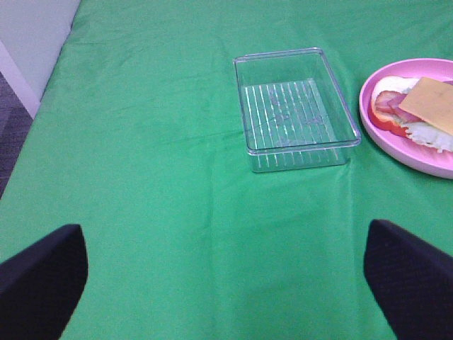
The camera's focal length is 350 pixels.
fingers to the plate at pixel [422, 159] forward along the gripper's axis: 29.5 centimeters
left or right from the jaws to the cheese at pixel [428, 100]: Right
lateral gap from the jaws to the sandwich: Right by 23.7 centimeters
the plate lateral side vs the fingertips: Right
